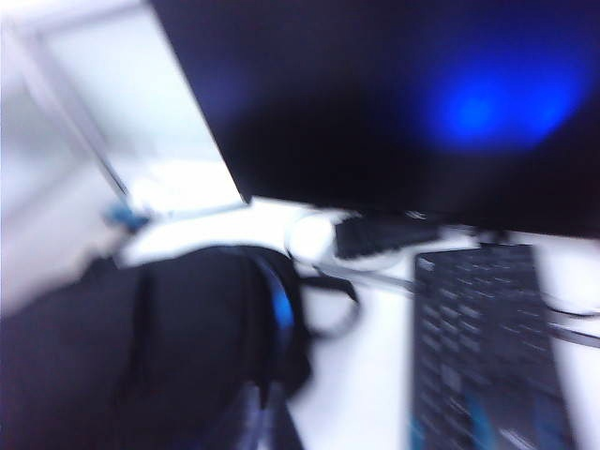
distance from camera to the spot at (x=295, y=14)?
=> 0.392m.
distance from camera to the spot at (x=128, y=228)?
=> 0.852m.
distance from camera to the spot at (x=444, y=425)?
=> 0.383m.
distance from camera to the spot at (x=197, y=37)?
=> 0.470m.
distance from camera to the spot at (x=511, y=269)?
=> 0.481m.
